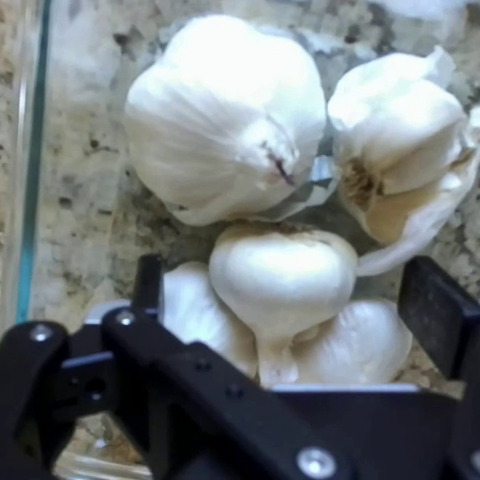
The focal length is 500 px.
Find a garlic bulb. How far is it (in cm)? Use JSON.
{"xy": [226, 110], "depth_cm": 13.3}
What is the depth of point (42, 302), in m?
0.206
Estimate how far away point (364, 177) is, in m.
0.154
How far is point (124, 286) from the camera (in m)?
0.202
